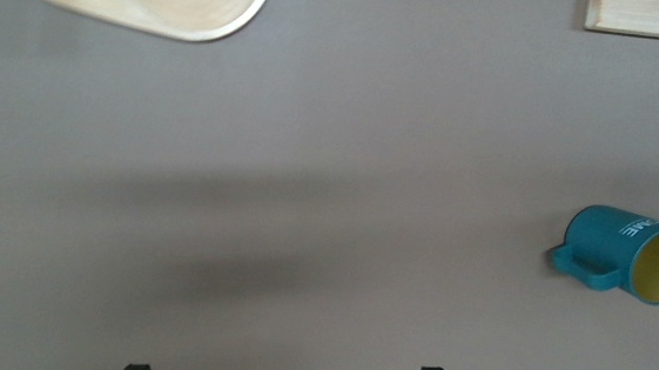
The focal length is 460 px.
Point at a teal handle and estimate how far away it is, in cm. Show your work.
Location: (566, 263)
Endpoints: (554, 253), (617, 286)
Span in pixels = √((617 - 554)² + (286 - 253)²) = 71 px
Physical span ≈ 7.0 cm
Depth = focal length × physical span / span in pixels = 460 × 7.0 / 71 = 45.4 cm
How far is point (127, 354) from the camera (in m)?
0.447
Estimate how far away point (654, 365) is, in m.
0.581
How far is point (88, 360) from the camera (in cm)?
44.1
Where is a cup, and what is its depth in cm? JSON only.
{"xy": [613, 248], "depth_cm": 44.8}
